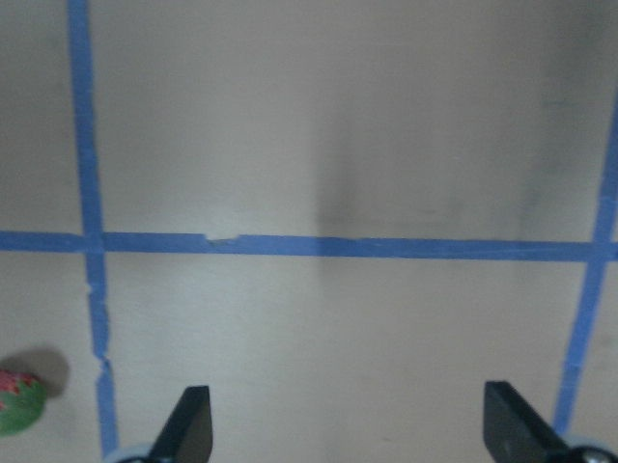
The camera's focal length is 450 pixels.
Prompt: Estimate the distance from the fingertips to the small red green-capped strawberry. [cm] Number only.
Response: 16.2

